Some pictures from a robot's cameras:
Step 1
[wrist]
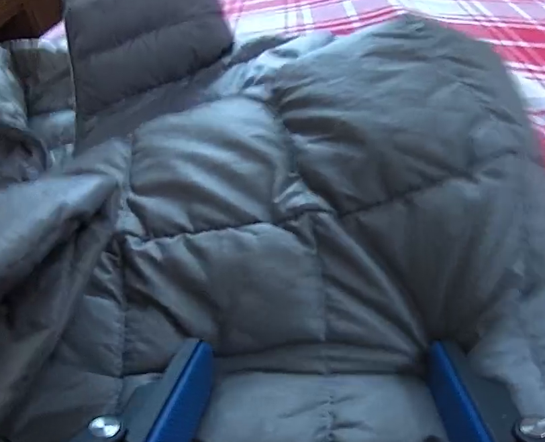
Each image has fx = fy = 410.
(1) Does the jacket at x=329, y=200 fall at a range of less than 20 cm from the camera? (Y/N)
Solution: Y.
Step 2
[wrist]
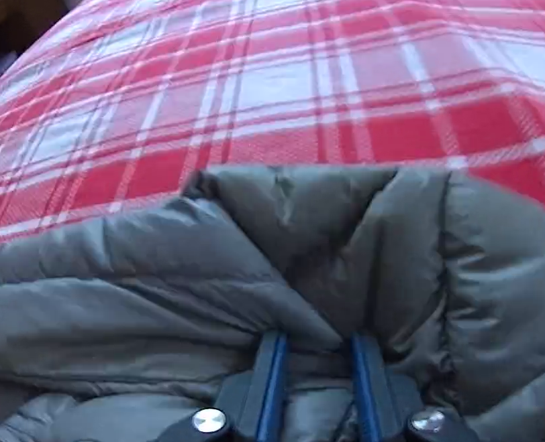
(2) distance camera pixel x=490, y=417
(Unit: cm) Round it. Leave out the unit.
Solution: 8
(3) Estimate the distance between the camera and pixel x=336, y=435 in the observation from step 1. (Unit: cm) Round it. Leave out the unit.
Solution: 9
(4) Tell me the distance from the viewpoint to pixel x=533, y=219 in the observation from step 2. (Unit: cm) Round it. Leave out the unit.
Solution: 10
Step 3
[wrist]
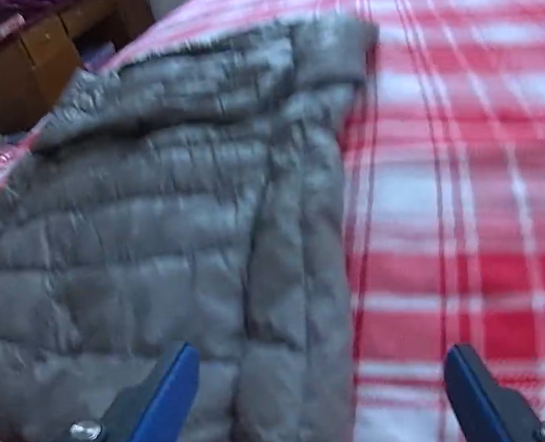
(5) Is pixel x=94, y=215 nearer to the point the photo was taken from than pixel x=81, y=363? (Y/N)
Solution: N.
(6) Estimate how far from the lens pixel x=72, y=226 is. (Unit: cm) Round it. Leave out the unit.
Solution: 35
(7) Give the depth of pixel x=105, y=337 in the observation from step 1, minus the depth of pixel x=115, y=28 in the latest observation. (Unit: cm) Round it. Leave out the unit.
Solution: -197
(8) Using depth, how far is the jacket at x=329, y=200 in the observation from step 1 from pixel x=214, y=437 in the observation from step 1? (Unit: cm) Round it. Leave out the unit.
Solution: 8
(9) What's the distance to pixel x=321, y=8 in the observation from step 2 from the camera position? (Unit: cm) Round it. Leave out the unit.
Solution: 30
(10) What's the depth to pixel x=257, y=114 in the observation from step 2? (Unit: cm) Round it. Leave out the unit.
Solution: 22
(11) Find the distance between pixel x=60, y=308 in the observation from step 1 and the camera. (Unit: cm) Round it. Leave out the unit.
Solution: 11
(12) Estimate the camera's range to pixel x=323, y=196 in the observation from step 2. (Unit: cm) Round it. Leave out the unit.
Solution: 12
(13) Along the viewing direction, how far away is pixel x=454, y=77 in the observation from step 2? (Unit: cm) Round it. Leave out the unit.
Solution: 20
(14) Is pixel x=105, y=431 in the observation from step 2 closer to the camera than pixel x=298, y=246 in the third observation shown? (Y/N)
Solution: Y.
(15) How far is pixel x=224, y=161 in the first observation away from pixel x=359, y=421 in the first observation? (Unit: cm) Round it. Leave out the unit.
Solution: 9
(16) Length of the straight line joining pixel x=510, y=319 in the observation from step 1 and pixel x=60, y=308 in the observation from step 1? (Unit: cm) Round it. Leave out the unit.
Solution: 13
